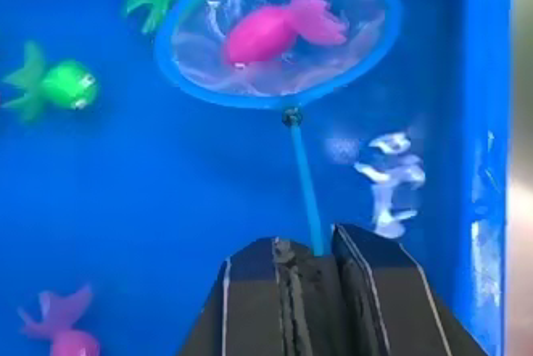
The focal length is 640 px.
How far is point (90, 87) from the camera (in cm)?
22.8
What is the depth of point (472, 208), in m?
0.130
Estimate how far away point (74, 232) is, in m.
0.220
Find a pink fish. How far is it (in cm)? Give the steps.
Location: (266, 34)
Opposite edges: (226, 38), (330, 14)
Apparent size = √((330 − 226)² + (38 − 14)²) = 107 px
Real size ≈ 3.3 cm
Distance = focal length × real size / apparent size = 640 × 3.3 / 107 = 19.7 cm
